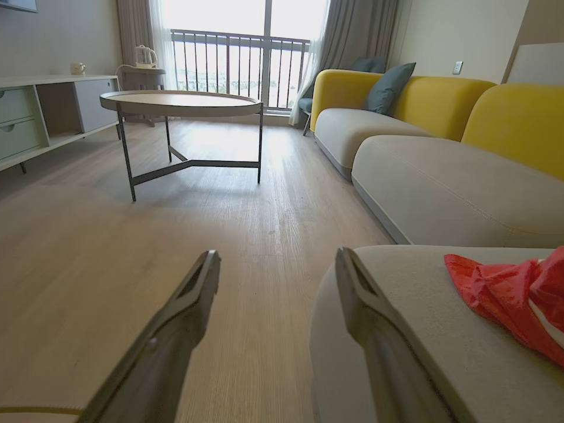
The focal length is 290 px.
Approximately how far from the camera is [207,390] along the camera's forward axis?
610 millimetres

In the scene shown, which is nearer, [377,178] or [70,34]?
[377,178]

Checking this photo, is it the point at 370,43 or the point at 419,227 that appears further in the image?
the point at 370,43

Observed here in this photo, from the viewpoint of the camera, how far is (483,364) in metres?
0.287

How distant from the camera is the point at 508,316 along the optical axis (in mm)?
311

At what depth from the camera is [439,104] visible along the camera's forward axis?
5.845 feet

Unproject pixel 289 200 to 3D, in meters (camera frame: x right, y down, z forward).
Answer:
(0.041, -0.056, 1.526)

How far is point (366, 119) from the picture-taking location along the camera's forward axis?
1.945 meters

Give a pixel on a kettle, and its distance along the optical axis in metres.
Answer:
(145,56), 2.997 metres

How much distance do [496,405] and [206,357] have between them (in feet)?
1.937

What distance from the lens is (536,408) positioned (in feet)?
0.792

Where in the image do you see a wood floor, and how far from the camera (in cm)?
(47, 264), 94.5 cm

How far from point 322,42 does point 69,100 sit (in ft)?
8.545

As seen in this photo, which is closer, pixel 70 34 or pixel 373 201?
pixel 373 201

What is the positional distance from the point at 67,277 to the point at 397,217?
1138 millimetres

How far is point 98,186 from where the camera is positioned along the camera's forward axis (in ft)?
5.112

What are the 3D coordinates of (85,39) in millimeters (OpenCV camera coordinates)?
(-1704, -1498, 2420)

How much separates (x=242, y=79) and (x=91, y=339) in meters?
3.478

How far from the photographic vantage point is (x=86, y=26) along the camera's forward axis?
2413mm

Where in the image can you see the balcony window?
(234, 53)
